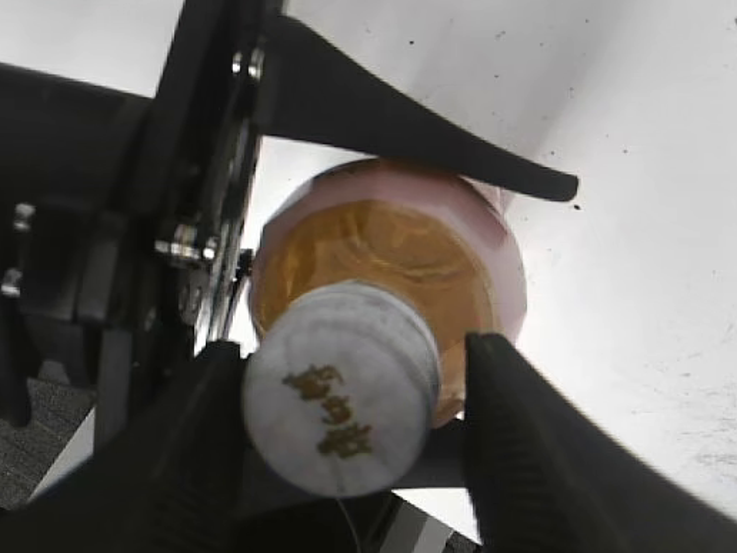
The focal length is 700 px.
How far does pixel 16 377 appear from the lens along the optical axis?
5.56 inches

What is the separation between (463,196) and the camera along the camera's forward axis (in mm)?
148

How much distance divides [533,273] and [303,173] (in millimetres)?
113

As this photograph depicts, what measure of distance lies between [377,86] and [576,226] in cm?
19.0

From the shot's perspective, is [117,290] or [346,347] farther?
[117,290]

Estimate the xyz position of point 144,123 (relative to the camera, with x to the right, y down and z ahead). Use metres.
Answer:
(-0.042, -0.029, 0.131)

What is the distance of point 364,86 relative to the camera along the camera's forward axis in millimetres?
136

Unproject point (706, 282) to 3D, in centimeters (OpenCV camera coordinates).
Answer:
(14.3, 0.2, 30.1)

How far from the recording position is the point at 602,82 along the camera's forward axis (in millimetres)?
289

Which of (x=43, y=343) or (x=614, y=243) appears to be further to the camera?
(x=614, y=243)

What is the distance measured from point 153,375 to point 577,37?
222 millimetres

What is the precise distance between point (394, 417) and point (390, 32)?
23.3 centimetres

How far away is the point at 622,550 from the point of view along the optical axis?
65 mm

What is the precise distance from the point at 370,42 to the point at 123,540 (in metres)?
0.27

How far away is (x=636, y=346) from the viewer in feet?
1.02

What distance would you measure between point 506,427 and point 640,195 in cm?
23.1

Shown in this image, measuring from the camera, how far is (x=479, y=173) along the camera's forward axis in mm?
145

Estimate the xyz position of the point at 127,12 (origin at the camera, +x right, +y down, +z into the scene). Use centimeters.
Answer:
(-10.9, -12.0, 31.4)

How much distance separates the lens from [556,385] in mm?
323

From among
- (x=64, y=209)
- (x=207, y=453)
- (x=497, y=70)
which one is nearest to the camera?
(x=207, y=453)

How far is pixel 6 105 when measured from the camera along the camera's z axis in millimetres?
128

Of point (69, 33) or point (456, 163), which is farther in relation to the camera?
point (69, 33)

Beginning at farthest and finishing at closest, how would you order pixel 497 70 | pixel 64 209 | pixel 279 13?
pixel 497 70
pixel 279 13
pixel 64 209
